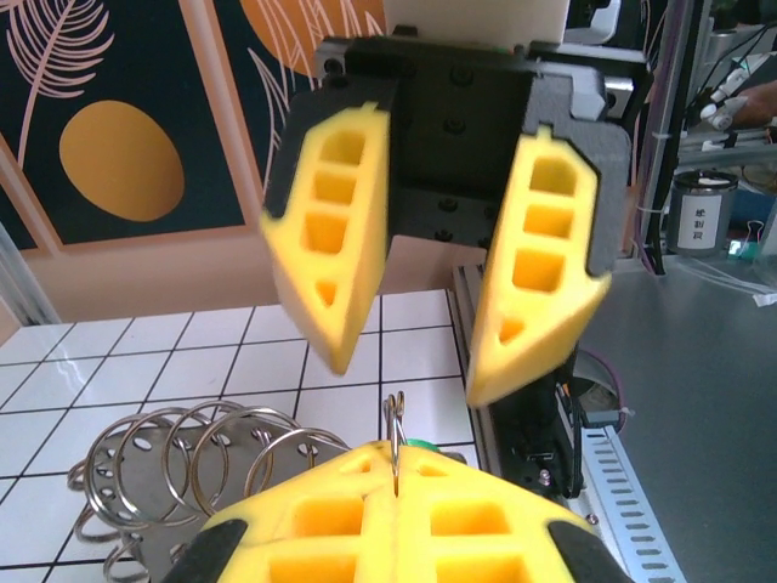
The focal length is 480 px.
Depth reading at the small grey canister at (702, 193)? -> 67.4 cm from the camera.
How long is the small grey canister at (702, 193) in reality? -> It's about 12.7 cm long.
